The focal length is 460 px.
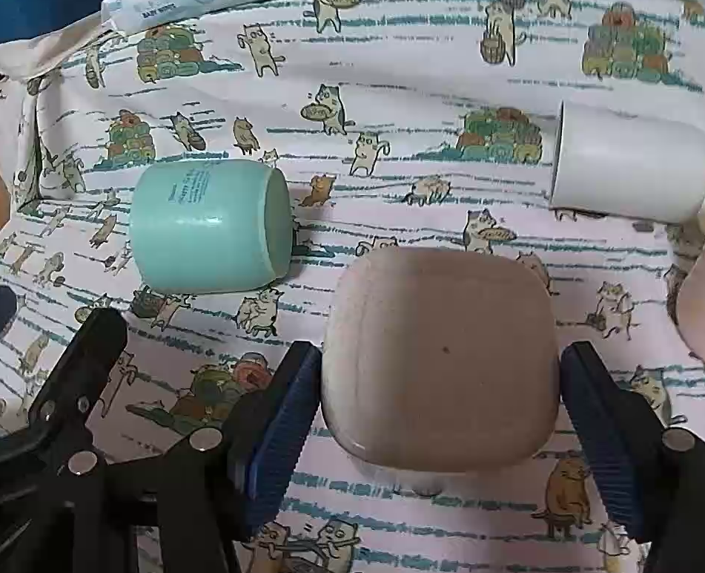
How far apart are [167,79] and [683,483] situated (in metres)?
0.451

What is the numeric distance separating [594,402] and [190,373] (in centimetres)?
25.0

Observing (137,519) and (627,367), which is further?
(627,367)

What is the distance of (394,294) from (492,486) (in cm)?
14.0

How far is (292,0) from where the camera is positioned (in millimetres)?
308

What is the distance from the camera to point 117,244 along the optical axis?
39.0 cm

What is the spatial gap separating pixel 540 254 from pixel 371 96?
19.0 centimetres

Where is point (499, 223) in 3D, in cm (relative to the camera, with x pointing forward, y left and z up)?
(31.9, -10.7, 4.6)

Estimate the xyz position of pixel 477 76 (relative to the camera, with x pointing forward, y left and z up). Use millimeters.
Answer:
(311, -91, 159)

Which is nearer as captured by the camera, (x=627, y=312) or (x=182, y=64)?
(x=627, y=312)

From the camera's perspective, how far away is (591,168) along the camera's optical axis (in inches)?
10.23

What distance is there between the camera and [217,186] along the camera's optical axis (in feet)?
0.856

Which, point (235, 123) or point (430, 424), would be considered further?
point (235, 123)

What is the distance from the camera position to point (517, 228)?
31.3cm

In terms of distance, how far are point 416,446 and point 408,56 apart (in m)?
0.302

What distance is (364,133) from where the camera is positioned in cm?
38.7

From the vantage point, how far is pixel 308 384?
0.354ft

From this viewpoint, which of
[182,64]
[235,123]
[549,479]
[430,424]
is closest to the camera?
[430,424]

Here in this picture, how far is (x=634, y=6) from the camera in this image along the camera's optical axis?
0.237 meters

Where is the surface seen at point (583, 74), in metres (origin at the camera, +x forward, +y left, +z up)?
(0.285, -0.172, 0.160)

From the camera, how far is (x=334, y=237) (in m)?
0.334

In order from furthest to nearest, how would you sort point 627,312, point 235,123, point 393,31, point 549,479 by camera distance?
1. point 235,123
2. point 393,31
3. point 627,312
4. point 549,479

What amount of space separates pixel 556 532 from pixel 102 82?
52.0 cm
